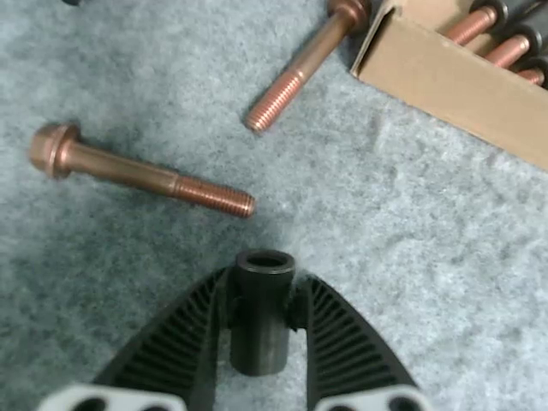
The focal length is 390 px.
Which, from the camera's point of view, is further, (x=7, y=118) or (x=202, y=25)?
(x=202, y=25)

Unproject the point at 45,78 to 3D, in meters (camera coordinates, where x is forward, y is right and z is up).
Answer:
(0.143, -0.088, 0.047)

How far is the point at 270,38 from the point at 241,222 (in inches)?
3.16

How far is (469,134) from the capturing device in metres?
0.17

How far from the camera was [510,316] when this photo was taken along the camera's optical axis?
14.9 centimetres

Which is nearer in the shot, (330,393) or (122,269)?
(330,393)

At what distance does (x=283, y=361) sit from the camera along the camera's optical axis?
0.394 feet

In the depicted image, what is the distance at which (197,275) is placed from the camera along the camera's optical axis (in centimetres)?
13.4

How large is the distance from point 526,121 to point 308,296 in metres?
0.11

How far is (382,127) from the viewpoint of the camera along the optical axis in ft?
0.53

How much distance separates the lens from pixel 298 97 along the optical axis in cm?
15.8

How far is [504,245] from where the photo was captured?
0.16 metres

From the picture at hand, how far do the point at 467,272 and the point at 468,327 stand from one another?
0.02m

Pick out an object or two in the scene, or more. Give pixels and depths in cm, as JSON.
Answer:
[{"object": "cardboard box", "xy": [454, 81], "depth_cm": 14.3}, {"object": "short black sleeve", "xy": [259, 325], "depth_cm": 11.3}]

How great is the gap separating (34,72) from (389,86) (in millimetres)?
137

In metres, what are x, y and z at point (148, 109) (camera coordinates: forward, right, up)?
(0.146, -0.051, 0.037)

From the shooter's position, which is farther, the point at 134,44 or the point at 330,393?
the point at 134,44

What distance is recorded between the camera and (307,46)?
158 mm
